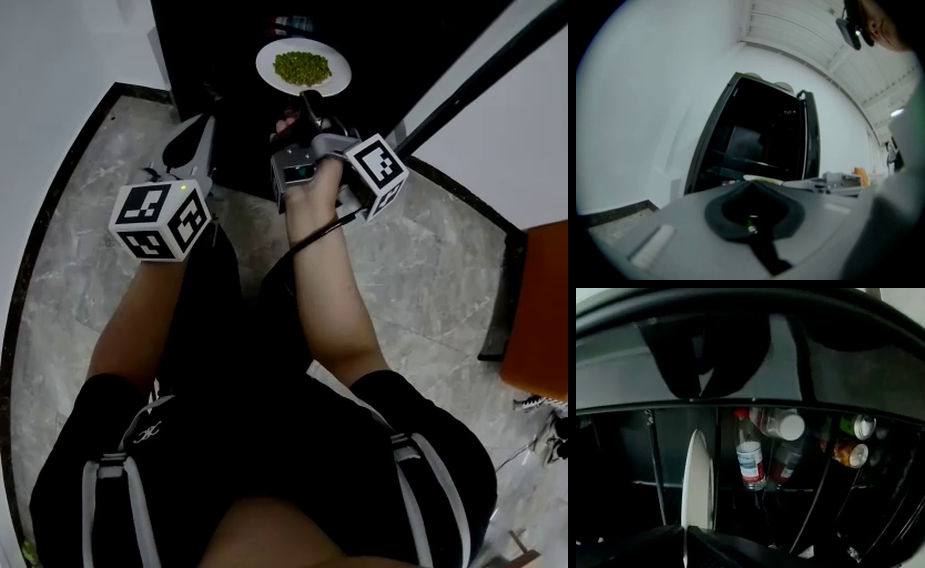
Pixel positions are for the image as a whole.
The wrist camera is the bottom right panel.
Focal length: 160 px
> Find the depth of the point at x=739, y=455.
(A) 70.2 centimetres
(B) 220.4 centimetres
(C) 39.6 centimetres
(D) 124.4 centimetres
(C)
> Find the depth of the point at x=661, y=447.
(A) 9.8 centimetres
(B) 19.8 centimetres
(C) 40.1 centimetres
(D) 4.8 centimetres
(C)
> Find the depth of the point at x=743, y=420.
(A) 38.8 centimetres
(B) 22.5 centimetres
(A)
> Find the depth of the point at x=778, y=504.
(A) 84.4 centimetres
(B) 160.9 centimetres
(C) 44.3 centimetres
(C)
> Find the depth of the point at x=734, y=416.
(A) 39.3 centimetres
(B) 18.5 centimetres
(A)
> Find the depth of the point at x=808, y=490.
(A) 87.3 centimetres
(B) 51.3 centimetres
(B)
